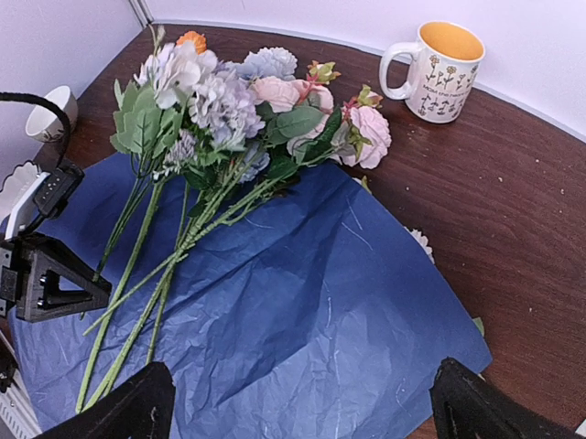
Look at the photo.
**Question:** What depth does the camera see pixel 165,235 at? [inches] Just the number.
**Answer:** 14.3

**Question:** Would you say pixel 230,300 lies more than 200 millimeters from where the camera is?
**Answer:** Yes.

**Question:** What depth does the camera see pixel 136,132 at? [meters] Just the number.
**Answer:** 0.218

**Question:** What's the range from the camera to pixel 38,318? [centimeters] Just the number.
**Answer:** 19.1

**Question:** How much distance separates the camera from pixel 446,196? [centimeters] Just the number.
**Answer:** 34.8

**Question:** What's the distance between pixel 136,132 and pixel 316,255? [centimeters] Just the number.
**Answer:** 19.8

